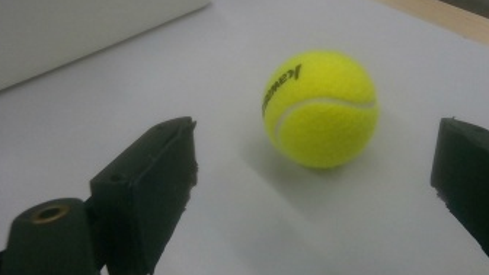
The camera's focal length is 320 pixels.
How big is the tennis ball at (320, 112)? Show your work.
Actual size ~ 6.3 cm
Opposite edges: (320, 51), (320, 168)
Size in the image = 168 - 51 = 117 px
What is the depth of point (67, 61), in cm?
26.1
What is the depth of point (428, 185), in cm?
19.0
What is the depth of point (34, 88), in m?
0.246
